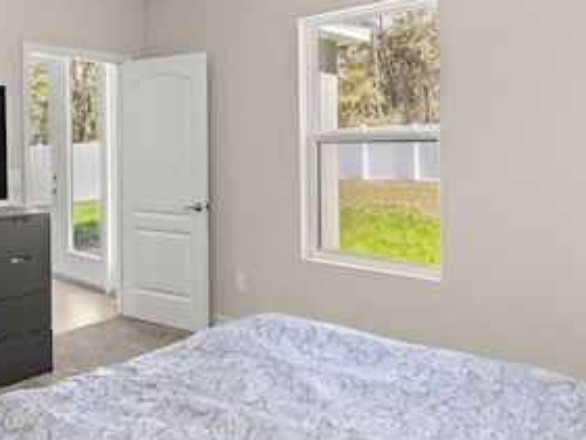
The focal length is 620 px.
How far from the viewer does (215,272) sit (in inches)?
175

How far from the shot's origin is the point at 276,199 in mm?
4078

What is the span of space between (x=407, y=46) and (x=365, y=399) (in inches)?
89.2

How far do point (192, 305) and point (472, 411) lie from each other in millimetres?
2826

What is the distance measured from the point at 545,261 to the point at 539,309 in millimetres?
231

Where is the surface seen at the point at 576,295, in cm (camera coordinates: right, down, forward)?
(126, 32, 310)

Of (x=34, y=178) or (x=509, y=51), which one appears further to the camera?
(x=34, y=178)

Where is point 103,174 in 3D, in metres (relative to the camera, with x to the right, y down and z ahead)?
(-1.67, -0.40, 5.28)

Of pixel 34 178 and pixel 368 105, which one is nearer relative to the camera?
pixel 368 105

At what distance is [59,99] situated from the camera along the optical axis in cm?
578

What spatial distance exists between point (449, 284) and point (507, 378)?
140cm

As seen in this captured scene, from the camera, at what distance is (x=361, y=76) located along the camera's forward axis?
12.5 ft

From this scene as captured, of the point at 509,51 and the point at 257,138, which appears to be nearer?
the point at 509,51

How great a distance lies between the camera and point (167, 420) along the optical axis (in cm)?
170

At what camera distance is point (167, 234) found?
14.7 feet

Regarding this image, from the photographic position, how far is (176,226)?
4.45 metres

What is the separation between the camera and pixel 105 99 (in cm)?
504

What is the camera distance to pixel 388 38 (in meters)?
3.64

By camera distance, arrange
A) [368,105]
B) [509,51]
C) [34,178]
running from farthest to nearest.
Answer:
1. [34,178]
2. [368,105]
3. [509,51]

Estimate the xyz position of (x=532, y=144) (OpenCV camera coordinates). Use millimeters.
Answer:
(1111, -371, 3102)

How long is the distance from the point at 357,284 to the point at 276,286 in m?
0.60

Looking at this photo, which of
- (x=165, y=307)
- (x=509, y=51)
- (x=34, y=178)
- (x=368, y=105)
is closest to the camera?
(x=509, y=51)

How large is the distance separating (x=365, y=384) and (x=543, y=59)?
1852mm
